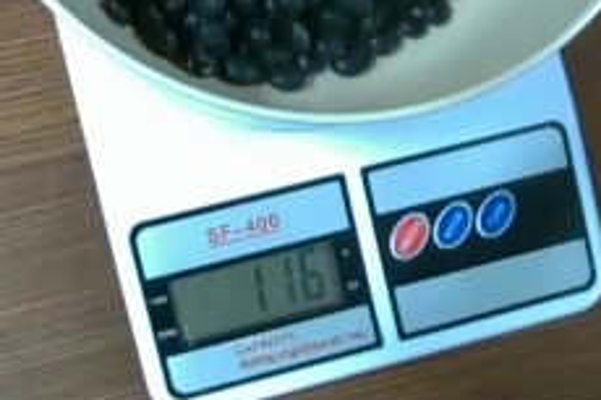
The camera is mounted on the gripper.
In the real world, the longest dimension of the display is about 5.2 cm.
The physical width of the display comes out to 2.1 cm.
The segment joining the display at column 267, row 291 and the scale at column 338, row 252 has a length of 2.5 cm.
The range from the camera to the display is 26.1 cm.
